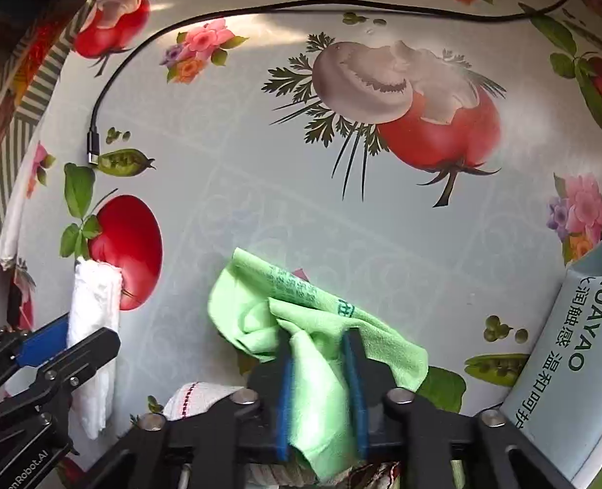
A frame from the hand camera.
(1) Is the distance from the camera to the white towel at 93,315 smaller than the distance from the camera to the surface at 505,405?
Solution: no
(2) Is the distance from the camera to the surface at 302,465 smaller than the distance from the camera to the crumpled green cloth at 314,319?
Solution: yes
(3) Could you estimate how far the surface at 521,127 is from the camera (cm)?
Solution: 11.6 cm
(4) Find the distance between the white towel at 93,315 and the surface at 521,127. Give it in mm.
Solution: 247 mm
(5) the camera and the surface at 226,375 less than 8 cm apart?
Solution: no
